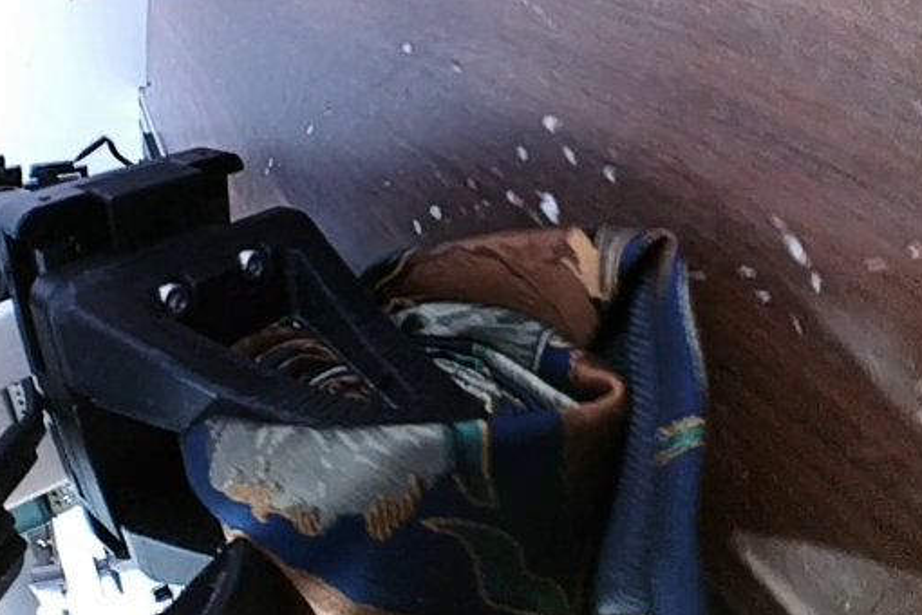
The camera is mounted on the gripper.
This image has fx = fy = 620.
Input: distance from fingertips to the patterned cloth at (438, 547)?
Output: 2.7 cm
